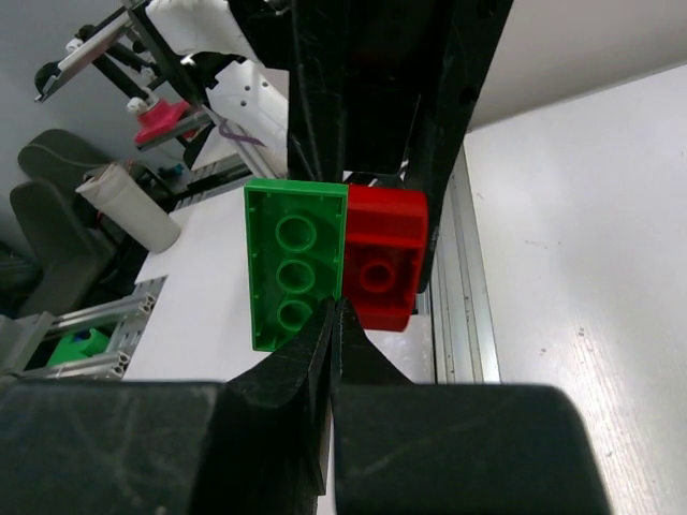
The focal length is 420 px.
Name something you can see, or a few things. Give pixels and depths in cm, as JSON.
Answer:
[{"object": "green plate", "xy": [292, 277], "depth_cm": 14.7}]

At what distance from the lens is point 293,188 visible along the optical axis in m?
0.131

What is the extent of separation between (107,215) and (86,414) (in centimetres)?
87.8

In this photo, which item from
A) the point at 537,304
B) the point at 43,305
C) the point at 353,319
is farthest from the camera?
the point at 43,305

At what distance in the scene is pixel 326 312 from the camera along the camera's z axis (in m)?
0.125

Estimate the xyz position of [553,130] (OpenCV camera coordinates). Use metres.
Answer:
(0.293, -0.182, 0.612)

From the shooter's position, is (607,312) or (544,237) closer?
(607,312)

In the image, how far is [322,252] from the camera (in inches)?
5.63

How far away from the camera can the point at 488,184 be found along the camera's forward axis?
0.599 metres

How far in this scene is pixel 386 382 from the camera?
78 mm

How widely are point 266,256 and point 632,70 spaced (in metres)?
0.742

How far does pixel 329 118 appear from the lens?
0.543ft

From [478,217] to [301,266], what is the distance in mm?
464

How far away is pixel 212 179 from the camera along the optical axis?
39.80 inches

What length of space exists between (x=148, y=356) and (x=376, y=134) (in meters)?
0.618

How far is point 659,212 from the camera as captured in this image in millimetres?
456

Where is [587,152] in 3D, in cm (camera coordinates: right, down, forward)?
(31.2, -13.5, 55.6)

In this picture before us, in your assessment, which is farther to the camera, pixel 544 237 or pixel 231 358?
pixel 231 358
